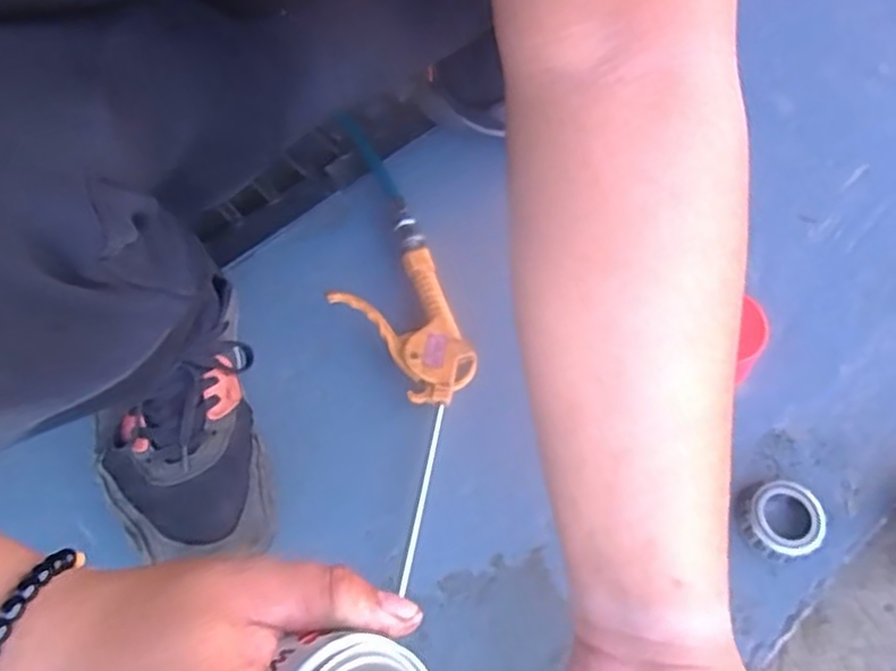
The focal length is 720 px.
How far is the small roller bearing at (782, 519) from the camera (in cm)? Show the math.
Opposite edges: (740, 517), (827, 517)
Physical size ~ 5.9 cm
Size in pixels = 827 - 740 = 87 px
Depth = focal length * physical size / size in pixels = 720 * 5.9 / 87 = 48.8 cm
